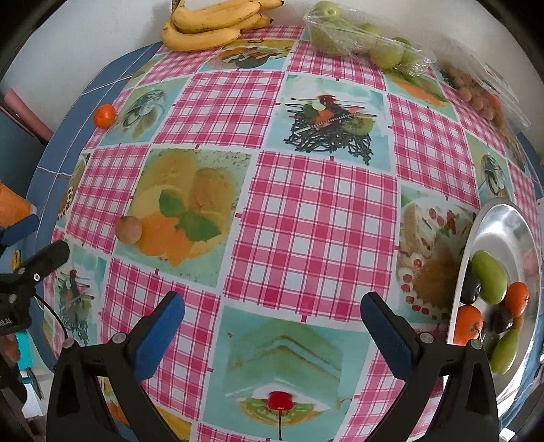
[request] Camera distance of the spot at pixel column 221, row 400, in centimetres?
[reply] 12.3 cm.
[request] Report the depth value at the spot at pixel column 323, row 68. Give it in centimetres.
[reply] The camera is 19.1 cm from the spot at pixel column 323, row 68.
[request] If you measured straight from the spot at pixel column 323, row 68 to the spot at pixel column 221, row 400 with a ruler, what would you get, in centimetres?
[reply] I get 35.7 cm.
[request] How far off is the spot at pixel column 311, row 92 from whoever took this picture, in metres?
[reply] Roughly 0.182 m from the viewpoint.
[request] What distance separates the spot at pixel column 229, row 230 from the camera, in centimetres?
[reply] Roughly 15.6 cm.
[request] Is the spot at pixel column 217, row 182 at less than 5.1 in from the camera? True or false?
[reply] False.
